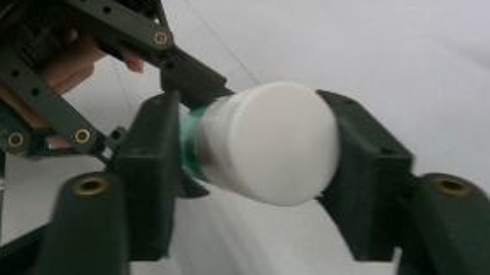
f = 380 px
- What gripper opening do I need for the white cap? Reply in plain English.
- Something like 0.035 m.
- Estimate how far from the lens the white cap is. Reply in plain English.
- Approximately 0.083 m.
